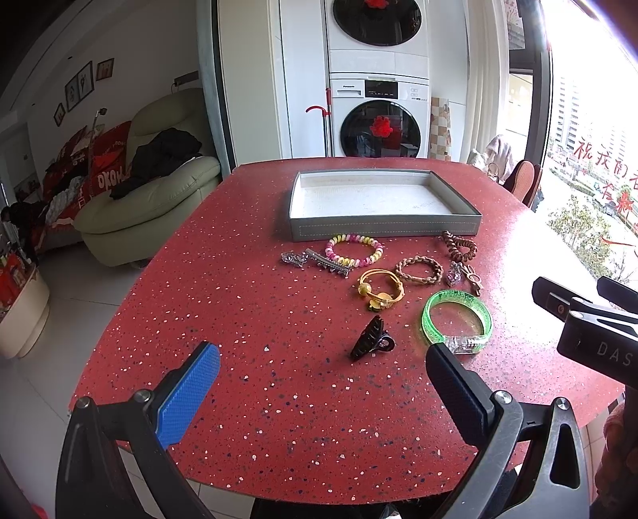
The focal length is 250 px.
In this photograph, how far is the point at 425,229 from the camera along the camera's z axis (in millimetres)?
327

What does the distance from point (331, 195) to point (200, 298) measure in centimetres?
30.0

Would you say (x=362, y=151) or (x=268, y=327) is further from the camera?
(x=362, y=151)

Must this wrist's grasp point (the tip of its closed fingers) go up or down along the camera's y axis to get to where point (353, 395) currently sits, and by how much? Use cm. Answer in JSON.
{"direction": "down", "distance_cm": 6.0}

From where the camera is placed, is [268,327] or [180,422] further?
[268,327]

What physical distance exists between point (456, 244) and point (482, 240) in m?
0.060

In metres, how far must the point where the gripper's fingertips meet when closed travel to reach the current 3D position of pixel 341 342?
0.088

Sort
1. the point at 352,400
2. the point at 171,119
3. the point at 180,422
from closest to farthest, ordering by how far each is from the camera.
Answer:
1. the point at 180,422
2. the point at 352,400
3. the point at 171,119

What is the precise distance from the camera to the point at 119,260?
108.3cm

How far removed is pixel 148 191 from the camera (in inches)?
36.72

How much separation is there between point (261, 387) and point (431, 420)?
13.8cm

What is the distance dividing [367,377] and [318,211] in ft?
0.942

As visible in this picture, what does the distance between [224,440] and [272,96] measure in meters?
1.270

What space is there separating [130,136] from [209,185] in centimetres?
104.8

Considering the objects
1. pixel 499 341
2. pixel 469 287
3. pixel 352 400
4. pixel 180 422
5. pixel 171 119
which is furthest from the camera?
pixel 171 119

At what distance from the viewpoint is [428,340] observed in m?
0.204

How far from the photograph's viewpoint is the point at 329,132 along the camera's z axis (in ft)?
3.772

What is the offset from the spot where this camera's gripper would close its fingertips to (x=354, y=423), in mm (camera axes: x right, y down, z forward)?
(25, 76, 25)

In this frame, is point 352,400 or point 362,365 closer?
point 352,400

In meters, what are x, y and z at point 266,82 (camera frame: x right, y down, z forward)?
(-0.260, -0.908, 0.891)

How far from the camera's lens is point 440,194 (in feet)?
1.434

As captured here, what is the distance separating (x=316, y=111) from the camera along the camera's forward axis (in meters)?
1.112

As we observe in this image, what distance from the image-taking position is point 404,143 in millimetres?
1293

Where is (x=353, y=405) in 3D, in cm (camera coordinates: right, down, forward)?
(2.4, 10.1, 16.7)

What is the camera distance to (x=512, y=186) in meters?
0.743

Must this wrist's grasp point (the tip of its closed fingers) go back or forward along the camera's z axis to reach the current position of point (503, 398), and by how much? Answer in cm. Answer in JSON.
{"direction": "back", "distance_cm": 7.1}

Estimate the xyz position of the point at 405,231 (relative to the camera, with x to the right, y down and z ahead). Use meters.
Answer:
(0.118, -0.059, 0.329)
